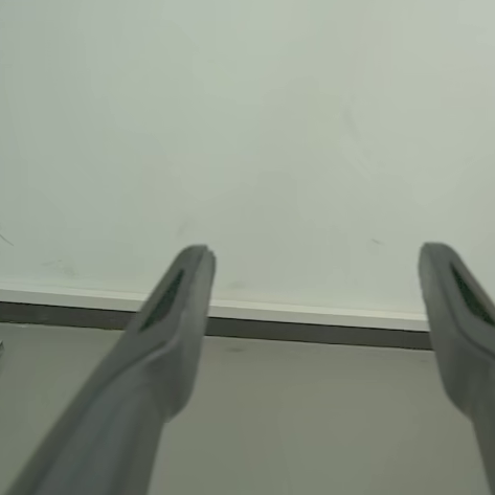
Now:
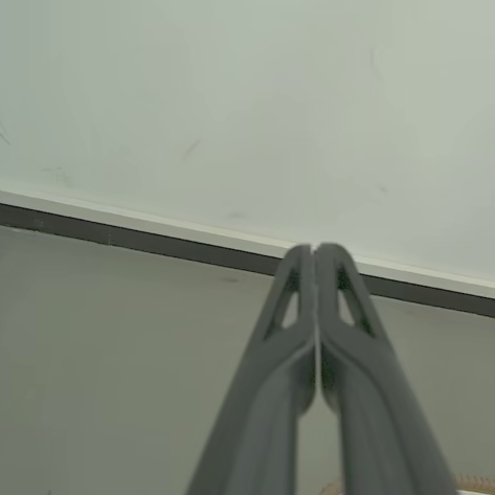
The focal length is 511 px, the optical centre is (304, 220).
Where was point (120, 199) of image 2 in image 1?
[122, 283]
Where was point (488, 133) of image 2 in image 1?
[470, 176]
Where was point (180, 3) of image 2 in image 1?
[159, 93]
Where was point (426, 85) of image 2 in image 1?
[403, 138]
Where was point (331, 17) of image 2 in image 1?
[303, 88]
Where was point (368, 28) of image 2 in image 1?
[340, 93]
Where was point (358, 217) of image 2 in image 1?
[356, 271]
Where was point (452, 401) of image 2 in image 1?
[476, 448]
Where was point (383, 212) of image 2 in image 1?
[381, 264]
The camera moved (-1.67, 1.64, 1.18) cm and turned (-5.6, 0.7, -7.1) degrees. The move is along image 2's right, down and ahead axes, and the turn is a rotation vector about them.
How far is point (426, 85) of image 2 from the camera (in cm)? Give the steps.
Same point in image 1: (403, 138)
Lens distortion: small
Without the rotation = (403, 138) rotated by (5.6, -0.7, 7.1) degrees = (411, 99)
Disparity in x = 411 - 426 = -15 px
Pixels from centre = 411 - 304 = 107 px
Depth = (focal length * move right - pixels from centre * move ahead) / disparity = (511 * (-1.67) - 107 * 1.18) / (-15) = (-853.37 - 126.26) / (-15) = -979.63 / (-15) = 65.3 cm
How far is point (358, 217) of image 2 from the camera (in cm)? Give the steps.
Same point in image 1: (356, 271)
Lens distortion: small
Without the rotation = (356, 271) rotated by (5.6, -0.7, 7.1) degrees = (346, 227)
Disparity in x = 346 - 358 = -12 px
Pixels from centre = 346 - 304 = 42 px
Depth = (focal length * move right - pixels from centre * move ahead) / disparity = (511 * (-1.67) - 42 * 1.18) / (-12) = (-853.37 - 49.56) / (-12) = -902.93 / (-12) = 75.2 cm
